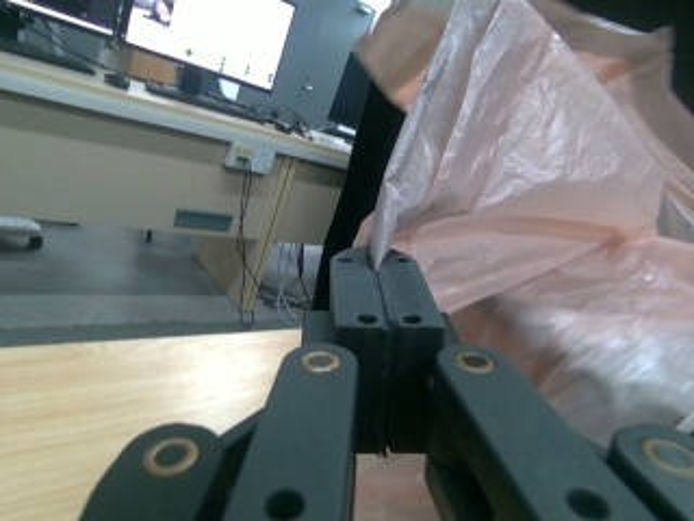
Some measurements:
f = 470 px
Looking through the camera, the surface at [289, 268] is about 2.32 m away.
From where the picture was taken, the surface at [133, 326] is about 1.55 m away.
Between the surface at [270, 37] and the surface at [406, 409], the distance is 1.97 m.
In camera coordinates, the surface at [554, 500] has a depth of 0.05 m.
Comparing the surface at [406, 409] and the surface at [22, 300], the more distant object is the surface at [22, 300].
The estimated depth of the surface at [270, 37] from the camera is 1.81 m.
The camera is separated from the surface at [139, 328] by 1.55 m.
